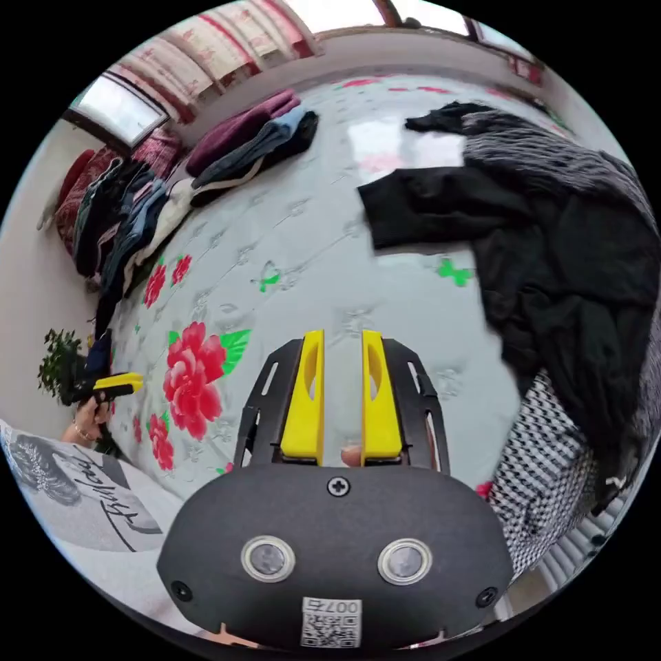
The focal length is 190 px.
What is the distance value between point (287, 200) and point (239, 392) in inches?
12.90

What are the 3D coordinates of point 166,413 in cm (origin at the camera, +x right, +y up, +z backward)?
(-35.0, -16.4, -29.9)

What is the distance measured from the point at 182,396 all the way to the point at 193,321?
0.143 metres

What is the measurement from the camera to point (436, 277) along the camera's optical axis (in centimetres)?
19.6

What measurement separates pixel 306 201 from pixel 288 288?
164 millimetres

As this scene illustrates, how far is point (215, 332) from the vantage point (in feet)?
0.917

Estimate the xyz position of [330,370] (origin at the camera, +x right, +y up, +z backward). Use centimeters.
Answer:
(-0.1, -3.9, -21.3)

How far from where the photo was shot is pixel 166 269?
0.406 m

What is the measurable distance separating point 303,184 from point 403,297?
282 mm

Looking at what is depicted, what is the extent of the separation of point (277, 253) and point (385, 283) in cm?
16.8

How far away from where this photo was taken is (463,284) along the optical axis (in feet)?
0.608

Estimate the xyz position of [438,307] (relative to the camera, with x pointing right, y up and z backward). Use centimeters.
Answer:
(11.6, 3.0, -19.0)

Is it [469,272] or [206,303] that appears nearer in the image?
[469,272]

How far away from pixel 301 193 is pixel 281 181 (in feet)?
0.282

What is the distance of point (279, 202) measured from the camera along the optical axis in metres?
0.299

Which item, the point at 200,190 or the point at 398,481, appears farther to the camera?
the point at 200,190

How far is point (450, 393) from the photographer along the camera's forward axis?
17.1 centimetres

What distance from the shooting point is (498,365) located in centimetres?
15.9

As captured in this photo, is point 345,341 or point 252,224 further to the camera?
point 252,224

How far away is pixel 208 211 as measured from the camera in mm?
389

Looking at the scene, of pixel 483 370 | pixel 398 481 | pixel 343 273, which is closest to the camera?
pixel 398 481

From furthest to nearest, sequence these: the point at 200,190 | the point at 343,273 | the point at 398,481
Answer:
the point at 200,190, the point at 343,273, the point at 398,481

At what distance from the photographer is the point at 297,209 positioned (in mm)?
279
